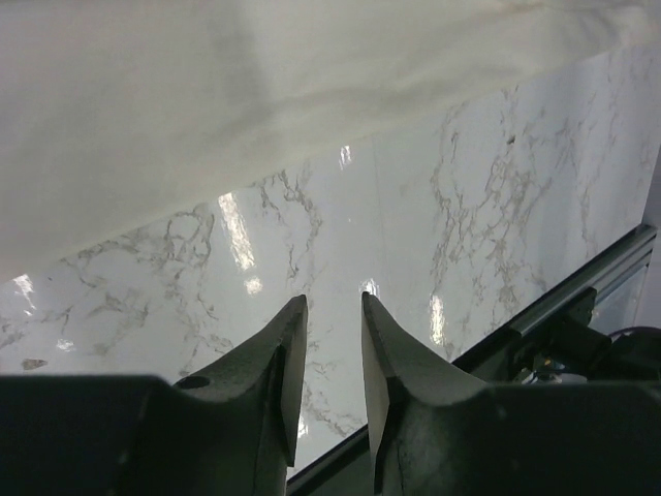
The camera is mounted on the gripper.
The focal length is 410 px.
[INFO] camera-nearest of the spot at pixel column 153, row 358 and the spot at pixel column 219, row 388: The spot at pixel column 219, row 388
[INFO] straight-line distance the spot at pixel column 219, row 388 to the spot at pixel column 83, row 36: 18.8 centimetres
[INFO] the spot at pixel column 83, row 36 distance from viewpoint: 17.8 centimetres
